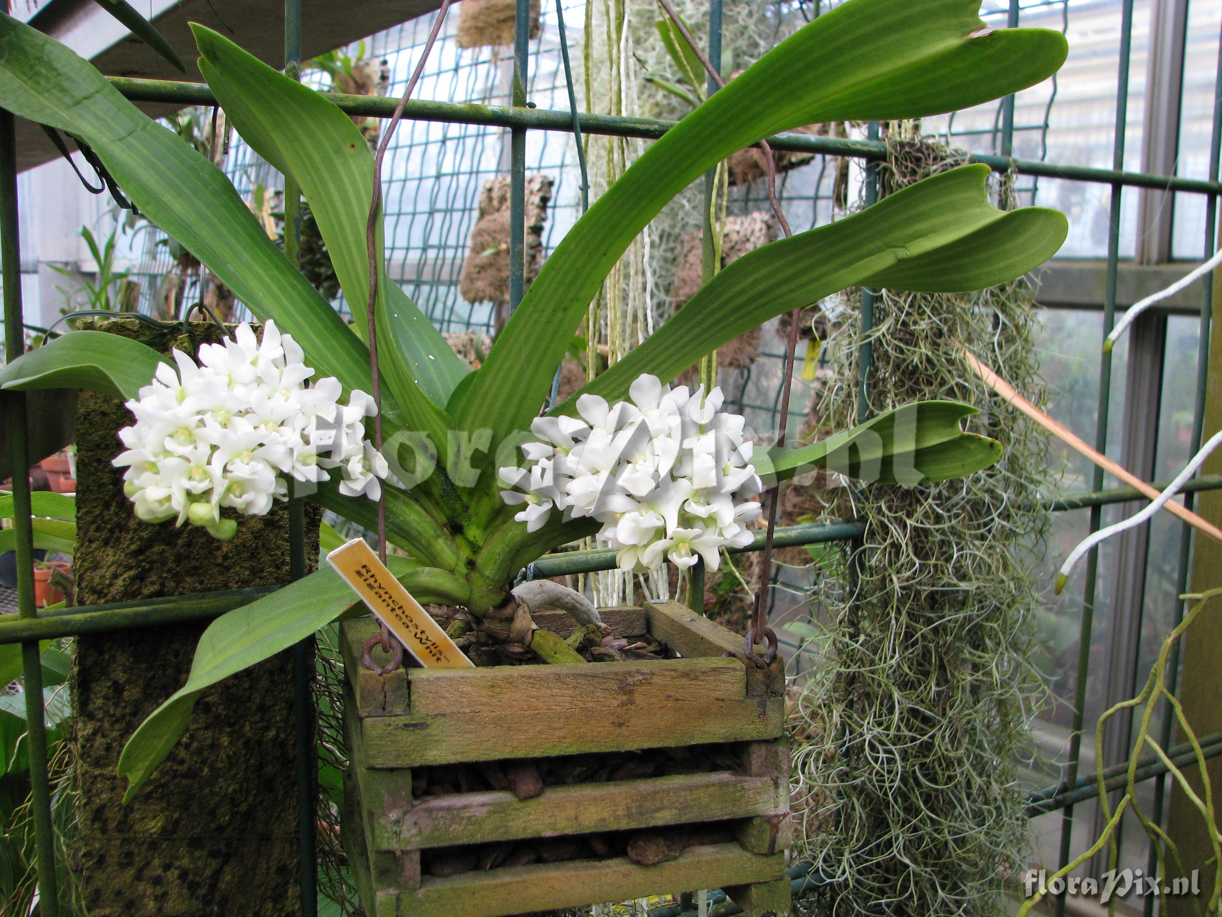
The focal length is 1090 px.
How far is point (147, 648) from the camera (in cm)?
63.2
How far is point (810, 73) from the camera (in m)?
0.498
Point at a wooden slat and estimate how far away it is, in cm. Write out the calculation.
Location: (566, 732)
Edges: (364, 744), (782, 718)
Size in pixels = √((782 − 364)² + (744 − 718)²) = 419 px
Physical size ≈ 19.6 cm
Depth = focal length × physical size / size in pixels = 1090 × 19.6 / 419 = 51.0 cm
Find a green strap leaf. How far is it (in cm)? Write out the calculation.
Location: (852, 257)
Edges: (555, 411), (1061, 213)
Size in pixels = √((1061 − 555)² + (411 − 213)²) = 543 px
Physical size ≈ 27.0 cm
Depth = focal length × physical size / size in pixels = 1090 × 27.0 / 543 = 54.2 cm
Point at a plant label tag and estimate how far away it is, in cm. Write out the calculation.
Location: (396, 607)
Edges: (339, 547), (455, 668)
Size in pixels = √((455 − 339)² + (668 − 547)²) = 168 px
Physical size ≈ 7.4 cm
Depth = focal length × physical size / size in pixels = 1090 × 7.4 / 168 = 48.0 cm
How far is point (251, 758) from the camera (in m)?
0.661
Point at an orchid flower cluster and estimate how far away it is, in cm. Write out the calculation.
Location: (242, 433)
Edges: (112, 462), (374, 411)
Size in pixels = √((374 − 112)² + (462 − 411)²) = 267 px
Physical size ≈ 11.5 cm
Depth = focal length × physical size / size in pixels = 1090 × 11.5 / 267 = 46.9 cm
